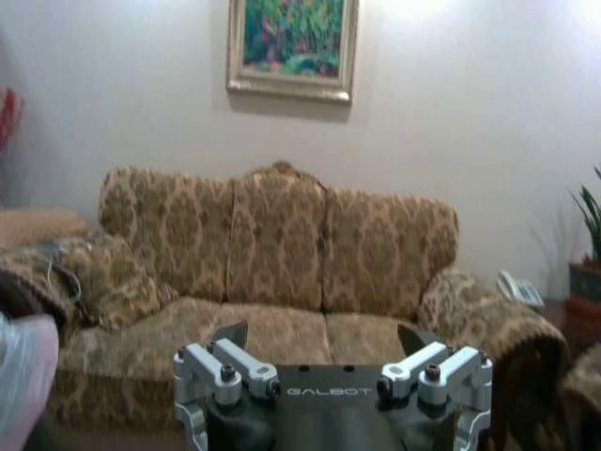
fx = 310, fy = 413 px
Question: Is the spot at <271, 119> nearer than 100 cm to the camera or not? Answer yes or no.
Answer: No.

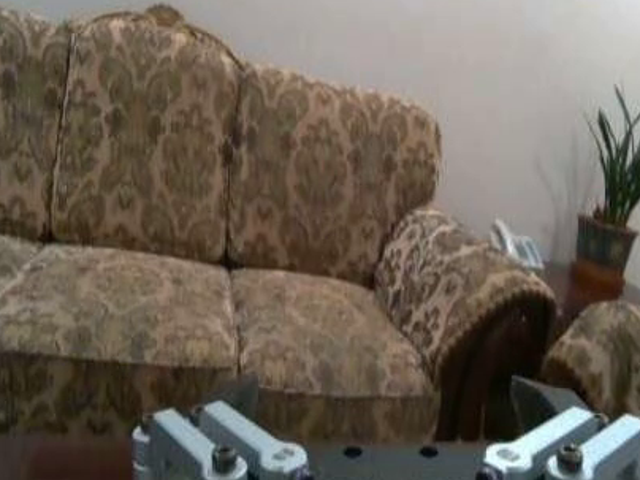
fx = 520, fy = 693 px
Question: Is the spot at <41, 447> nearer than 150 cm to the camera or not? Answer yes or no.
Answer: Yes.

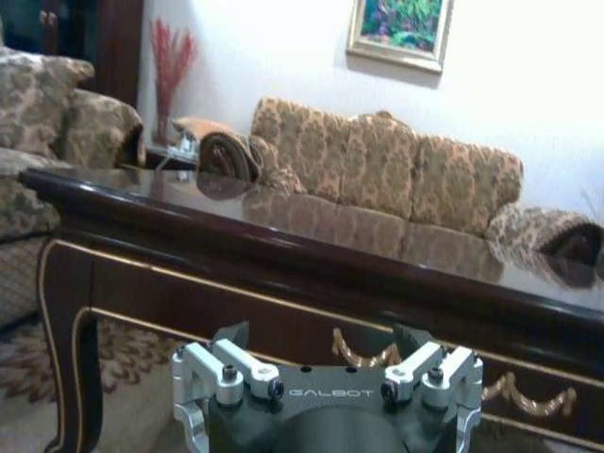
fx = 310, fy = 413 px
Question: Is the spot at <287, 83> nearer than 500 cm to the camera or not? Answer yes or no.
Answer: Yes.

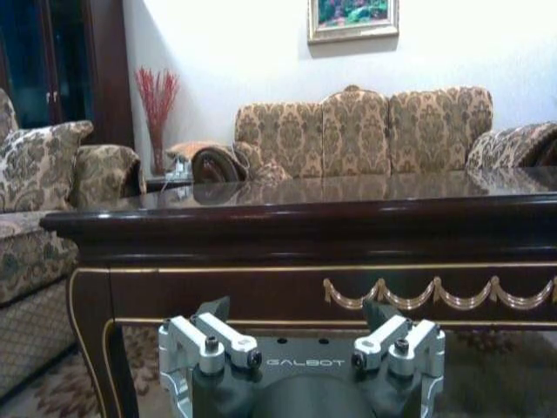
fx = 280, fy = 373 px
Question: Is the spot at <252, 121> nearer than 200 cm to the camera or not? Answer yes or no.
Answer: No.

